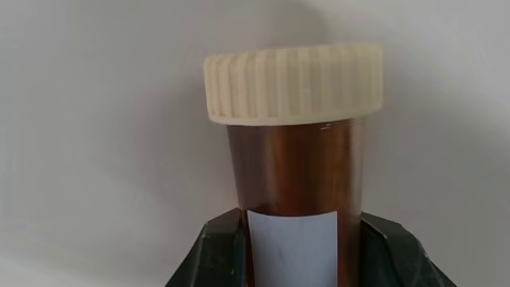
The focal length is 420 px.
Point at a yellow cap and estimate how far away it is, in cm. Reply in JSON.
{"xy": [311, 84], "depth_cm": 7.2}
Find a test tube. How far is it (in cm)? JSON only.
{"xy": [291, 106], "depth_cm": 7.3}
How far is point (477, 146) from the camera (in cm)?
9.9
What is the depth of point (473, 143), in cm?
9.8
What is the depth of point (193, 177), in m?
0.096
